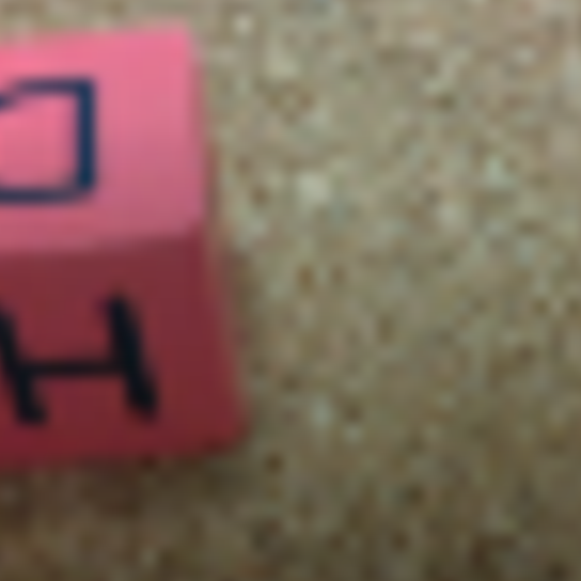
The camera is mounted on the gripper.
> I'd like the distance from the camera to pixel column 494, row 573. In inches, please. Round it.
7
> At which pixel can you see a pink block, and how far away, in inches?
column 54, row 243, 7 in
